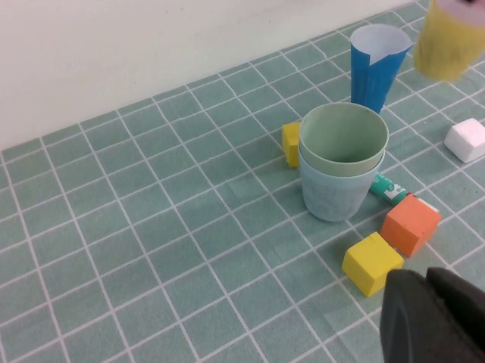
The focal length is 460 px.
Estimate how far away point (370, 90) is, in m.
0.474
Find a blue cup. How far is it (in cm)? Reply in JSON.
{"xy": [380, 45], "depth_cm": 45.7}
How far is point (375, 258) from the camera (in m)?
0.400
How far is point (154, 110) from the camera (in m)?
0.597
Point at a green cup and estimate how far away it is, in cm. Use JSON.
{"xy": [344, 136], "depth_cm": 45.1}
